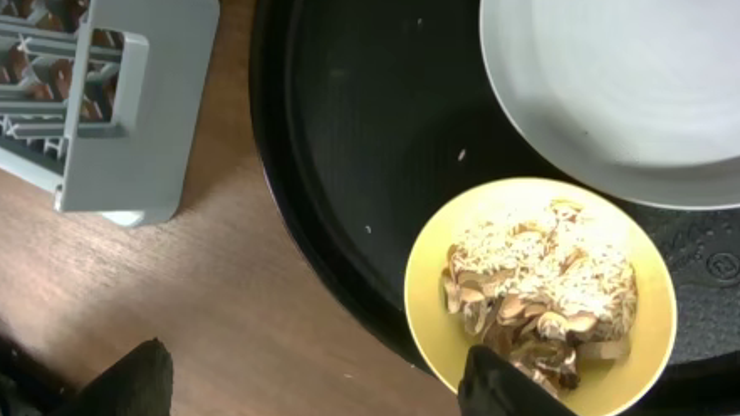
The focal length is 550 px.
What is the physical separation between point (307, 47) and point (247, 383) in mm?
239

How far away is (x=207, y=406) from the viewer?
0.408 meters

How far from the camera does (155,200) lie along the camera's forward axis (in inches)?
14.26

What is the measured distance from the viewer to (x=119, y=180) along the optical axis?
32.6cm

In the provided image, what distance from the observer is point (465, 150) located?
31.5 cm

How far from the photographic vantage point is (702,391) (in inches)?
11.47

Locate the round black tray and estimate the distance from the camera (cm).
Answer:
(334, 158), 34.2 cm

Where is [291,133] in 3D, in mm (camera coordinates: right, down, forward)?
(-51, -48, 347)

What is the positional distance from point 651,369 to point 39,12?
17.99 inches

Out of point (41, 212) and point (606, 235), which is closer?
point (606, 235)

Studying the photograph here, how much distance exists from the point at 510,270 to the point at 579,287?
34 mm

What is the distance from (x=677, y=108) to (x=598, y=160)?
0.141 ft

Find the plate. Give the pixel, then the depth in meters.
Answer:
[688, 39], 0.271 meters

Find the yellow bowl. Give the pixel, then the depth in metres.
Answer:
[432,322], 0.300 metres

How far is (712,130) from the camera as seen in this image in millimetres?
274

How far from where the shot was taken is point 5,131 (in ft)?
1.350

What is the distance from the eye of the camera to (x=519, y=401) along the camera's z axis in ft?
0.247

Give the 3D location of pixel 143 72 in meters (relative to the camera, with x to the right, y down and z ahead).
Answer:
(-0.137, -0.082, 0.313)

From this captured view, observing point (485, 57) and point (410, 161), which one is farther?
point (410, 161)
